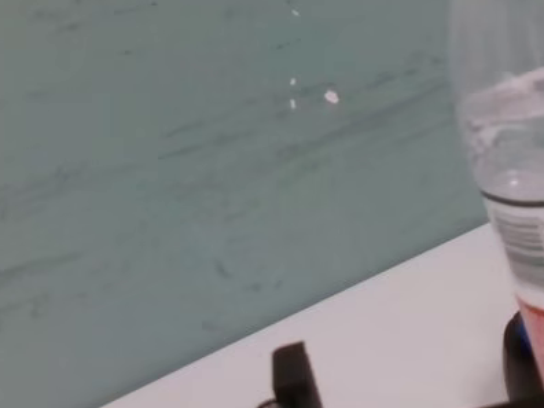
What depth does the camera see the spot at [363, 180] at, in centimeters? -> 54.2 cm
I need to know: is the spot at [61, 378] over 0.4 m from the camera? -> yes
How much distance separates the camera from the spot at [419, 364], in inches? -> 16.9 in
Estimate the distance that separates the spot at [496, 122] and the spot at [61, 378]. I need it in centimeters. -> 34.7 cm
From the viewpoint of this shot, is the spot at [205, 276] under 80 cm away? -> yes
